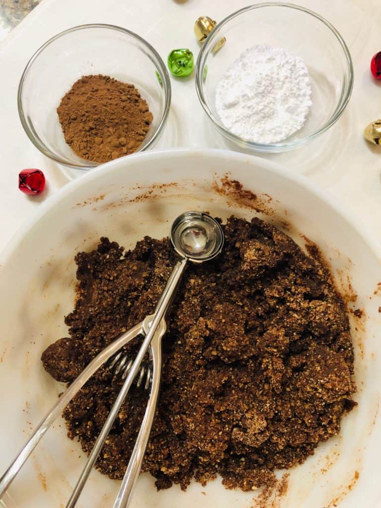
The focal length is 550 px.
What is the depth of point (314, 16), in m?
0.37
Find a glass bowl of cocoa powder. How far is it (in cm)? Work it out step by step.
Position in the image: (94, 96)
Edges: (21, 119), (167, 71)
Size in pixels = sqrt((167 - 21)**2 + (119 - 71)**2) = 154 px
Actual size ~ 10.5 cm
Distance from the camera = focal length * actual size / size in pixels = 550 * 10.5 / 154 = 37.5 cm
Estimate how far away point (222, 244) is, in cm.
34.7
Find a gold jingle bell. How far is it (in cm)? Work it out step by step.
Position in the image: (206, 30)
Edges: (198, 18), (219, 48)
Size in pixels = sqrt((219 - 198)**2 + (48 - 18)**2) = 37 px
Actual size ~ 2.6 cm
Distance from the camera = focal length * actual size / size in pixels = 550 * 2.6 / 37 = 38.6 cm
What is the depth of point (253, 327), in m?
0.33
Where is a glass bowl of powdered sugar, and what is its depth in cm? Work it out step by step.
Position in the image: (273, 77)
Edges: (197, 92), (351, 60)
Size in pixels = sqrt((351 - 197)**2 + (92 - 60)**2) = 157 px
Actual size ~ 10.6 cm
Distance from the camera = focal length * actual size / size in pixels = 550 * 10.6 / 157 = 37.1 cm
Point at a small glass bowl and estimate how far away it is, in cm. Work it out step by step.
Position in the image: (291, 38)
Edges: (205, 43), (352, 84)
Size in pixels = sqrt((352 - 205)**2 + (84 - 43)**2) = 153 px
Actual size ~ 10.6 cm
Distance from the camera = focal length * actual size / size in pixels = 550 * 10.6 / 153 = 38.1 cm
